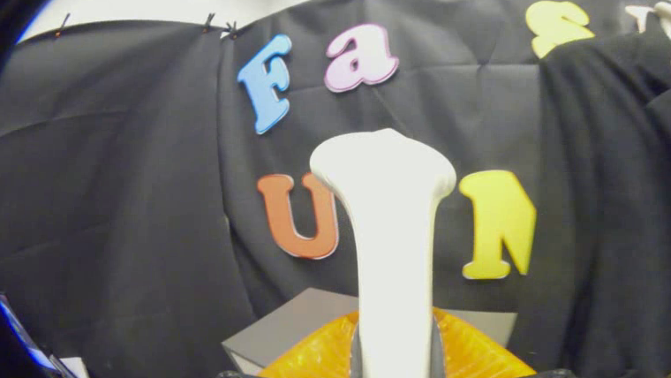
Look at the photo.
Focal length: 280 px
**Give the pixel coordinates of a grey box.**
286,326

